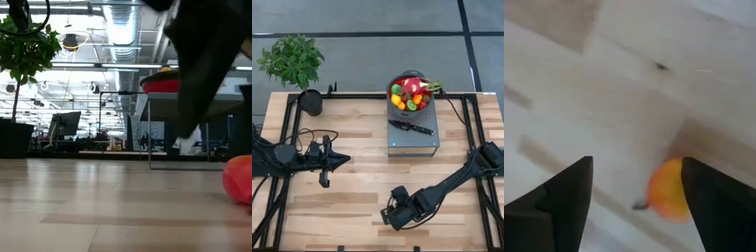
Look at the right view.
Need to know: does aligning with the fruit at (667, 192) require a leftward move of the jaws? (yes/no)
no
